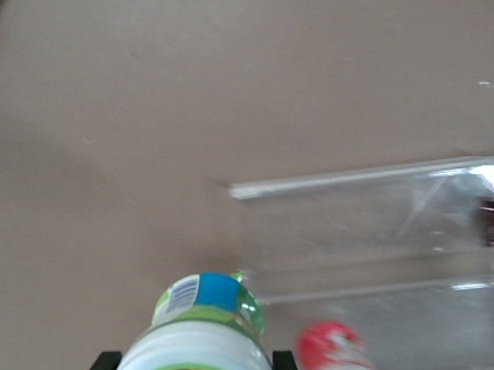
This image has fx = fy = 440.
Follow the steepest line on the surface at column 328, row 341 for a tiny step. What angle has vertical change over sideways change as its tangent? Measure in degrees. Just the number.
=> 88
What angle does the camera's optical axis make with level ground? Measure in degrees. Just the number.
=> 82
